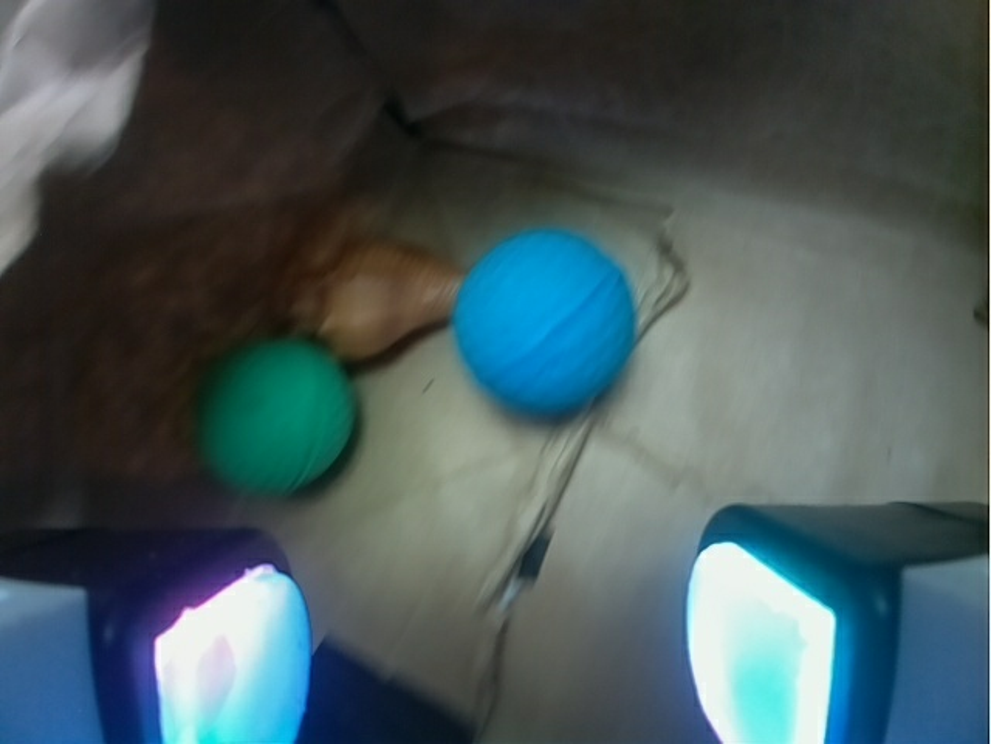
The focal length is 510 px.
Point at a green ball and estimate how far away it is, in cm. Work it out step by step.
Position in the image: (277, 414)
Edges: (197, 416), (356, 416)
Apparent size = 356 - 197 = 159 px
True size ≈ 4.0 cm
Depth = focal length × true size / apparent size = 510 × 4.0 / 159 = 12.8 cm
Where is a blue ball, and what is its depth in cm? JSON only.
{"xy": [544, 323], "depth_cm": 10.3}
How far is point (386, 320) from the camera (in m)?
0.135
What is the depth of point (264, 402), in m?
0.124
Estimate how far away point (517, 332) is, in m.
0.104
